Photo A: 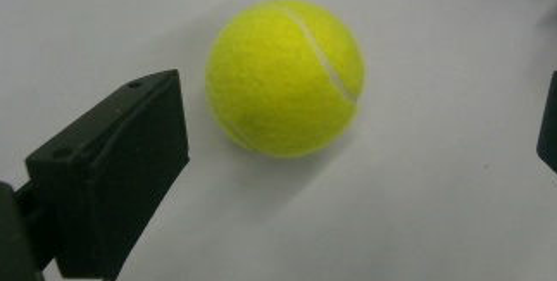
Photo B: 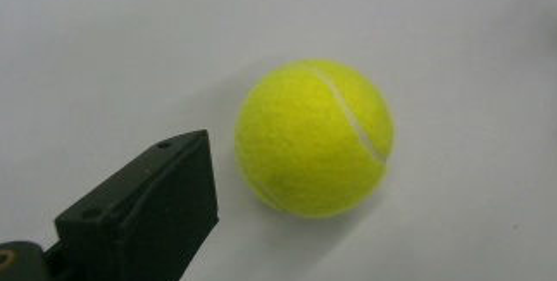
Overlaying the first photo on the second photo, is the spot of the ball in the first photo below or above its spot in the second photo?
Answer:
Above
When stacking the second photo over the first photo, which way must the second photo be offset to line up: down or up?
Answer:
Up
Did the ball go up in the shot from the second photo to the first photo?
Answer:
Yes
